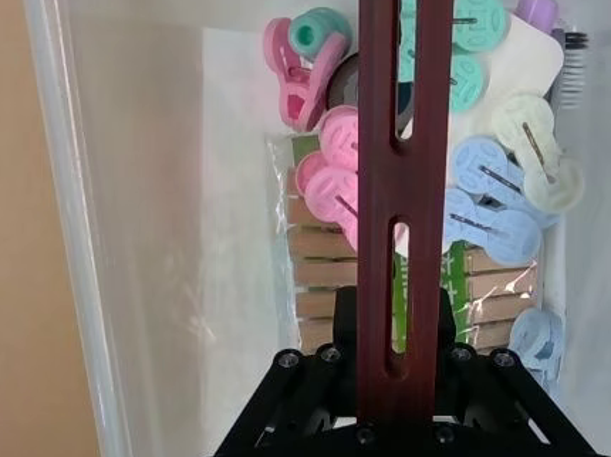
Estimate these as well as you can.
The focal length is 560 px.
Q1. distance camera point [7, 366]
I need it in m. Answer in a sentence.
A1. The camera is 0.414 m from point [7, 366].

Q2. distance camera point [24, 127]
I need it in m. Answer in a sentence.
A2. The camera is 0.368 m from point [24, 127].

Q3. distance camera point [476, 389]
I need it in m. Answer in a sentence.
A3. The camera is 0.141 m from point [476, 389].

